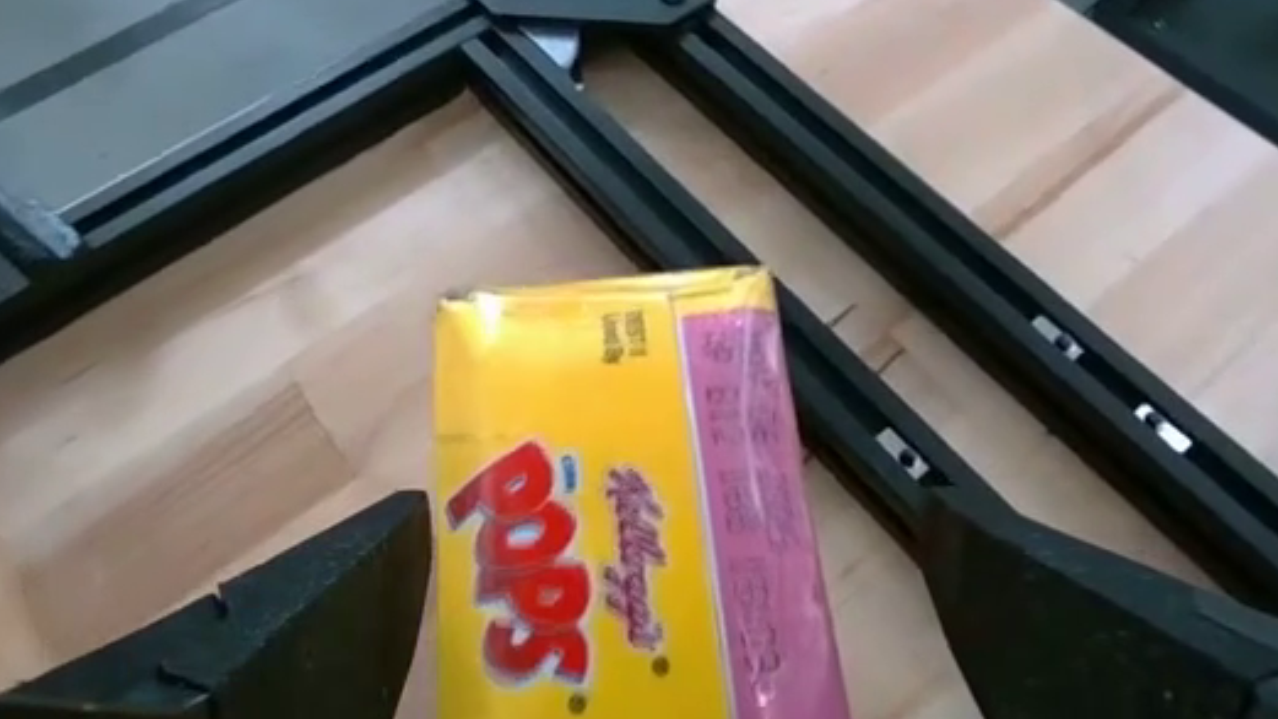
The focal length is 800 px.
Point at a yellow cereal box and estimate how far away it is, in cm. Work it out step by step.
Location: (646, 688)
Opposite edges: (438, 551), (813, 545)
Size in pixels = sqrt((813 - 438)^2 + (551 - 545)^2) = 375 px
Physical size: about 4.0 cm
Distance = focal length * physical size / size in pixels = 800 * 4.0 / 375 = 8.5 cm
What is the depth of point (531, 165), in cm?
25.7
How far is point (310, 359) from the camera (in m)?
0.231
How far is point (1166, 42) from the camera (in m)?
1.004
